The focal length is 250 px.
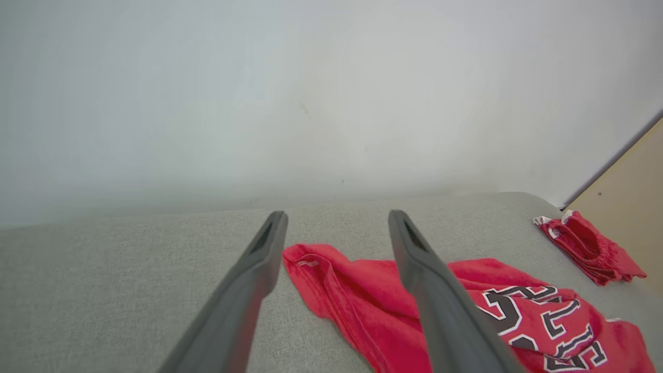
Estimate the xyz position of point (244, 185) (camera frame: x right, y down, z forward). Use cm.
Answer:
(-15.2, 0.8, 45.6)

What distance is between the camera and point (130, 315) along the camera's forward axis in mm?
207

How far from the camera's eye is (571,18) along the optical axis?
0.442 meters

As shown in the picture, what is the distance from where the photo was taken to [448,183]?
649 millimetres

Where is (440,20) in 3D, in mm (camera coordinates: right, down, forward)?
(167, -242, 377)

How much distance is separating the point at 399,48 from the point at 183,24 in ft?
0.961

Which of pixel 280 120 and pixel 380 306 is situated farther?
pixel 280 120

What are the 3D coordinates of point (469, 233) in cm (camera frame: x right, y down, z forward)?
(21.8, 8.3, 39.5)

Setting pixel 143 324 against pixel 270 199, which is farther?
pixel 270 199

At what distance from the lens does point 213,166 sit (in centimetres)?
41.2

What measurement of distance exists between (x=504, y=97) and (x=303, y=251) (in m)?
0.518

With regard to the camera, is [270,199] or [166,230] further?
[270,199]

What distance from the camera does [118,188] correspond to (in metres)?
0.388

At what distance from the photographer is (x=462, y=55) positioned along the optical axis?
1.395 ft

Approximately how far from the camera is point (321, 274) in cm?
27.2

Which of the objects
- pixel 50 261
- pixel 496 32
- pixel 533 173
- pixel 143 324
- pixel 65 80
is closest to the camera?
pixel 143 324

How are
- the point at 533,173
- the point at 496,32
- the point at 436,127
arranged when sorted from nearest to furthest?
the point at 496,32 → the point at 436,127 → the point at 533,173

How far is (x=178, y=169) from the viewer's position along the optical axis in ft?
1.304

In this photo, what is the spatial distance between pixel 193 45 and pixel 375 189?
0.425 m

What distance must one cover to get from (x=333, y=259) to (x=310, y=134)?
226mm

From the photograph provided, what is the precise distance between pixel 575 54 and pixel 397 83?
0.416 metres

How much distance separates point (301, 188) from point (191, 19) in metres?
0.314

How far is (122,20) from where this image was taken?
10.51 inches
